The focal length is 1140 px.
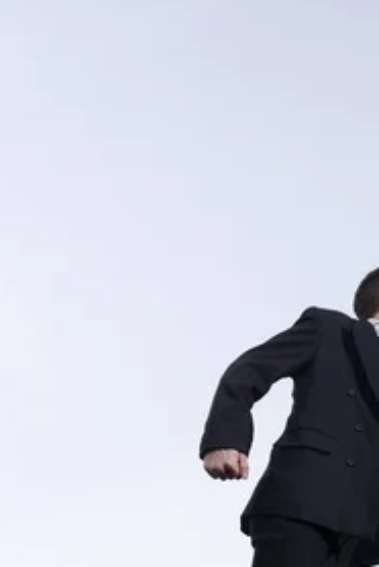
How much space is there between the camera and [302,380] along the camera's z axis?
11.1ft

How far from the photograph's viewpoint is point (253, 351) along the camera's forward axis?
11.0ft

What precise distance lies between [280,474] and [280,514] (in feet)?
0.45

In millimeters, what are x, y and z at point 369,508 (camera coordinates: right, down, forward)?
(506, 632, 3169)

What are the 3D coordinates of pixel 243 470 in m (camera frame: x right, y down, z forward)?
(0.14, 0.50, 3.02)

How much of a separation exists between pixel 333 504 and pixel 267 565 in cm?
24

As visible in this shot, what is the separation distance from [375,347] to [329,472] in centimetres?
51

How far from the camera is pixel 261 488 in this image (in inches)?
125

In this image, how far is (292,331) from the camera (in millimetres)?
3449

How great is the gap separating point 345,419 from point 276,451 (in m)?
0.23

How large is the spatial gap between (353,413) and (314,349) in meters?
0.23

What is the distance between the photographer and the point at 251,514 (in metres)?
3.15

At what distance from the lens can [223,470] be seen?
3.02 m

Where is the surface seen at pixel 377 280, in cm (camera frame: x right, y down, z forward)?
(63, -1, 383)

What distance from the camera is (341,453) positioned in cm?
319

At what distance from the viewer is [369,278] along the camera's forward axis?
3870 millimetres

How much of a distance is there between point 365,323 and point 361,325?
1.3 inches

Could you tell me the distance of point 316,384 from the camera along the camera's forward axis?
334 centimetres
